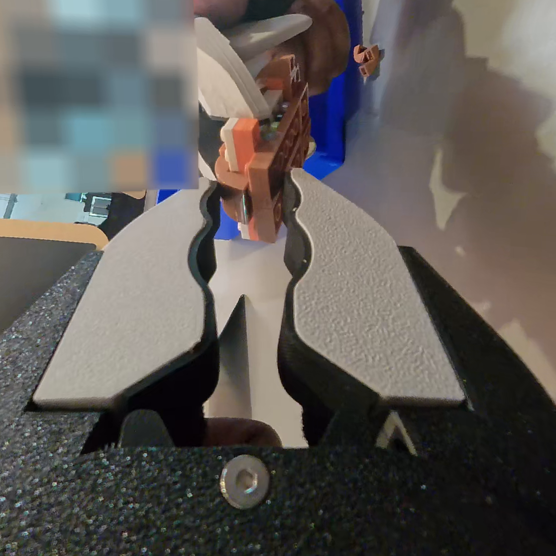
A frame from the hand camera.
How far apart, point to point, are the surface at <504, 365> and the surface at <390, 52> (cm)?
~25.8 cm
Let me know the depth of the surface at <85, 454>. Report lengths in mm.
Estimated at 61 mm.
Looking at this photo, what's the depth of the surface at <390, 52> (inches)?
It's roughly 10.3 in from the lens.
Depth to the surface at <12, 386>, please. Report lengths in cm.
I'd estimate 6.6 cm.
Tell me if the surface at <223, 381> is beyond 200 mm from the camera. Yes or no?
yes
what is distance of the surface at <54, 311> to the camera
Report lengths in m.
Roughly 0.078 m.
